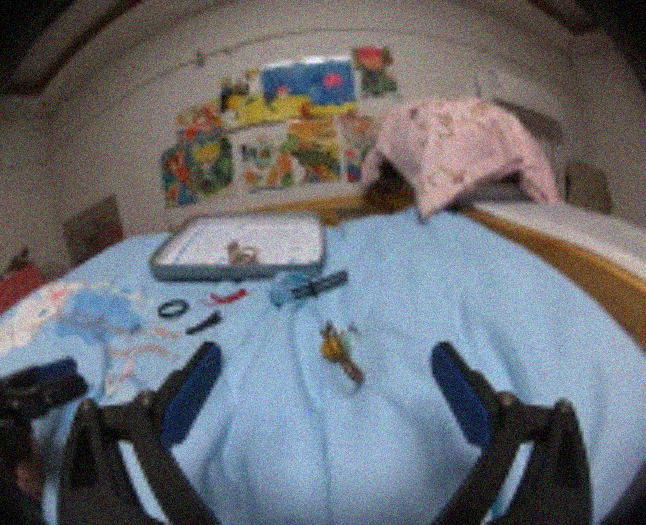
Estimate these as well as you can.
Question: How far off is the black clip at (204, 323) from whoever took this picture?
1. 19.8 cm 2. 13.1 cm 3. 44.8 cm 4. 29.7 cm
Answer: 4

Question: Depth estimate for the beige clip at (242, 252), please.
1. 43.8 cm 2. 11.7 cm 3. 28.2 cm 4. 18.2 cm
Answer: 1

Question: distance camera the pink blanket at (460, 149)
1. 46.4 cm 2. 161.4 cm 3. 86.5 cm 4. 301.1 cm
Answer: 1

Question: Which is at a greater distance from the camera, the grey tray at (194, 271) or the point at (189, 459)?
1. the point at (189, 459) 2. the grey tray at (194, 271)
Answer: 2

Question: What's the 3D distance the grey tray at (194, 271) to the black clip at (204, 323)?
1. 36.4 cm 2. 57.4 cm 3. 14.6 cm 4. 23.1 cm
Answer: 3

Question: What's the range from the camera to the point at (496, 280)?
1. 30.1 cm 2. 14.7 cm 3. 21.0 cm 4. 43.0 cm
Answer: 3

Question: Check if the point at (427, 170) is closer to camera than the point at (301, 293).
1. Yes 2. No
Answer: 2

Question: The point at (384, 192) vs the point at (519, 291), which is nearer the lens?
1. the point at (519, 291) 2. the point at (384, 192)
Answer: 1

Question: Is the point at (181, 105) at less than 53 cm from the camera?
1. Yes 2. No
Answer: 2

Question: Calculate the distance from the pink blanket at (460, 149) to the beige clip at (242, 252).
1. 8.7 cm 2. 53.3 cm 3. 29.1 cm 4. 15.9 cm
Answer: 2

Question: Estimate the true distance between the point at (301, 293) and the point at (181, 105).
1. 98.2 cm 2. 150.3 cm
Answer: 2

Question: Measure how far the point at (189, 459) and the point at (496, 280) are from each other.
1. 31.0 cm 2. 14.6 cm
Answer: 1

